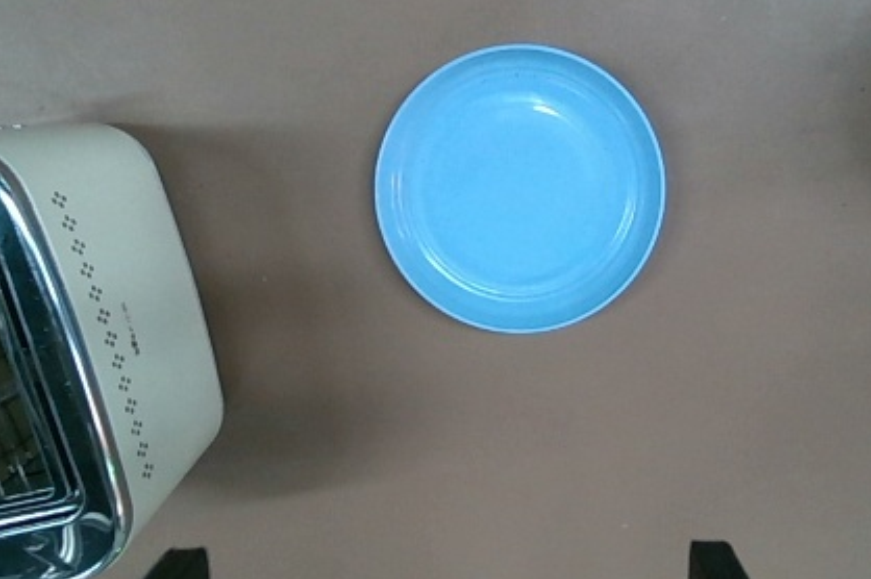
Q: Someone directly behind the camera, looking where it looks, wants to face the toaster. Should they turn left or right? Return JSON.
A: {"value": "left"}
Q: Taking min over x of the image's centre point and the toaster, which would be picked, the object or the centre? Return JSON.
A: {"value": "the object"}
